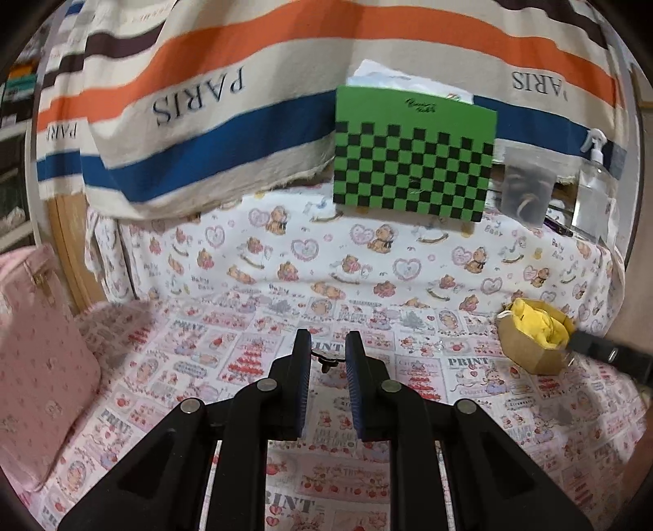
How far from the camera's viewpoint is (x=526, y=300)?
284 millimetres

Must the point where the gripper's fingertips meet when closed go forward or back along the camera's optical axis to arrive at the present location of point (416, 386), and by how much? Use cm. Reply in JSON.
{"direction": "forward", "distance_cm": 8.8}

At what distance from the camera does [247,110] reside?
0.237 m

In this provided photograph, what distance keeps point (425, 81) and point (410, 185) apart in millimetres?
142

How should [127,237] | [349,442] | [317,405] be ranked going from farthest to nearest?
[127,237]
[317,405]
[349,442]

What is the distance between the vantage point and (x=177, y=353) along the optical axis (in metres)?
0.245

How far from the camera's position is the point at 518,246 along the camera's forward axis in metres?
0.269

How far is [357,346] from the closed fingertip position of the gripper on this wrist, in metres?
0.027

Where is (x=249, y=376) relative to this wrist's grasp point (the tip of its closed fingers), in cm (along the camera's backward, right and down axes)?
(-9.3, -7.4, 6.7)

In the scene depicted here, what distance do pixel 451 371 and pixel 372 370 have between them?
0.195 m

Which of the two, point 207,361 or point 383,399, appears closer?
point 383,399

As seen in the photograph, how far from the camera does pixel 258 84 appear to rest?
0.222 m

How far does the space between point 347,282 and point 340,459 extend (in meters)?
0.223

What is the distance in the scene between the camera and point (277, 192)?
0.309 metres

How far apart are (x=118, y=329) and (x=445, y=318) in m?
0.468

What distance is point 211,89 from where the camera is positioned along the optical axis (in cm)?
22.2

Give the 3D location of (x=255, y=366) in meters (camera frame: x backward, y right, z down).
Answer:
(-0.235, -0.070, 0.095)

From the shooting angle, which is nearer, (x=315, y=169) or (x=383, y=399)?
(x=383, y=399)

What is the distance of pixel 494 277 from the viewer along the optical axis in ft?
0.955

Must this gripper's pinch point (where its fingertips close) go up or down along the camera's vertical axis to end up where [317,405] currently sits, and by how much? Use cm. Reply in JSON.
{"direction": "down", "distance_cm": 8.1}

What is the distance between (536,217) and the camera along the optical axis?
0.260 m

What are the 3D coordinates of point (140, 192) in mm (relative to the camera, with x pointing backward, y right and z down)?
(-266, -257, -112)

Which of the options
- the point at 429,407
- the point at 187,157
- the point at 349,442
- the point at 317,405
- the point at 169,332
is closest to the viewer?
the point at 429,407

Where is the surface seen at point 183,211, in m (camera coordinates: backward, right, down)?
(-0.306, -0.199, -0.086)

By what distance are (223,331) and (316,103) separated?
30.4 cm

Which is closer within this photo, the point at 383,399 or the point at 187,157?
the point at 383,399

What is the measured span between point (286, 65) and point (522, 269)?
0.411 metres
